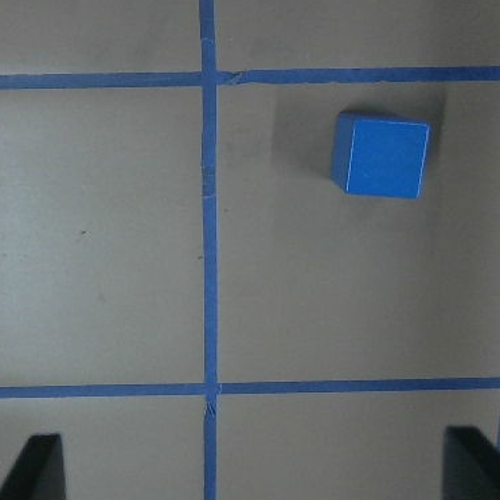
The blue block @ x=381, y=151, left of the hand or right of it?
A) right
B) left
A
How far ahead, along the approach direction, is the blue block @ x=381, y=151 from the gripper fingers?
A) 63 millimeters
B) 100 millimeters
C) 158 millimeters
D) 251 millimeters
D
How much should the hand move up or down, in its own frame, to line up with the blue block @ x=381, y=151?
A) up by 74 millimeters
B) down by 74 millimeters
A
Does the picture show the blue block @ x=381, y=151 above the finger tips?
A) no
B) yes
B
